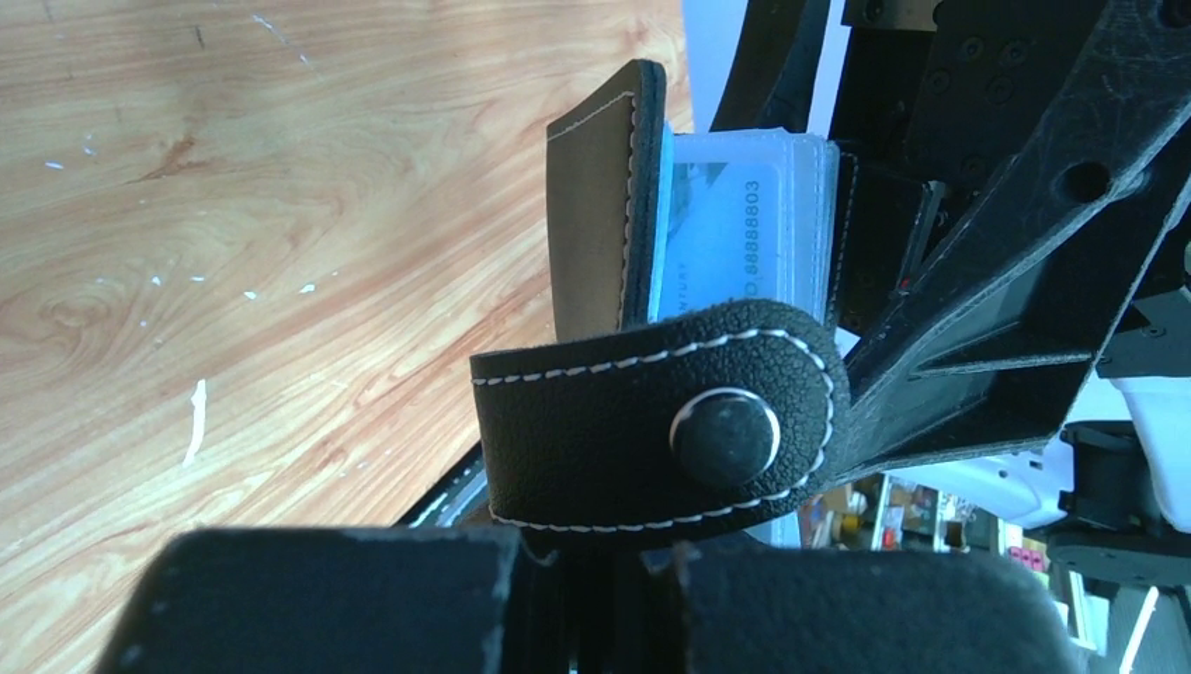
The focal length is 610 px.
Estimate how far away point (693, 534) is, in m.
0.073
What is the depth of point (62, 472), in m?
0.200
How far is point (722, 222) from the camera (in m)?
0.107
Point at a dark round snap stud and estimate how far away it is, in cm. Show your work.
Position in the image: (725, 431)
Edges: (681, 466), (770, 407)
Size in the image = √((770 - 681)² + (466 - 407)²) = 107 px
Physical size ≈ 1.4 cm
Distance from the camera = focal length · physical size / size in the image = 610 · 1.4 / 107 = 8.0 cm
